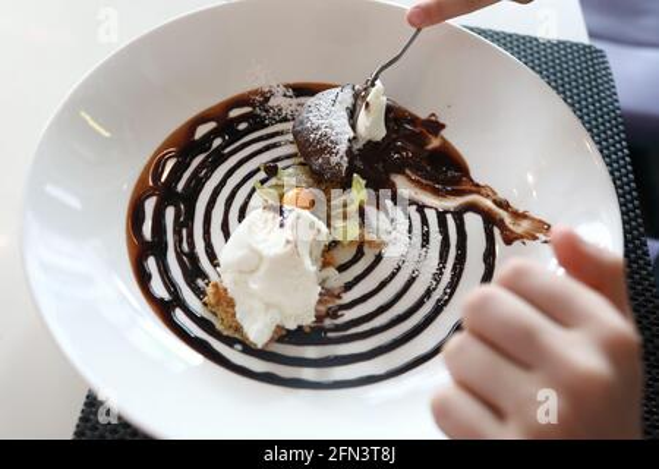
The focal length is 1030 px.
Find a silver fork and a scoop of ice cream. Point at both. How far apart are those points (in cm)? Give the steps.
Silver fork: at (391, 60), depth ≈ 52.8 cm
Scoop of ice cream: at (274, 270), depth ≈ 45.5 cm
Gap across the image ≈ 11.9 cm
Depth gap = 52.8 − 45.5 = 7.3 cm
Total distance = √(gap across the image² + depth gap²) = √(11.9² + 7.3²) = 14.0 cm
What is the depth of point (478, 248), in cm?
49.0
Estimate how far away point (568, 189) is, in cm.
49.0
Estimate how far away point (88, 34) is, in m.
0.559
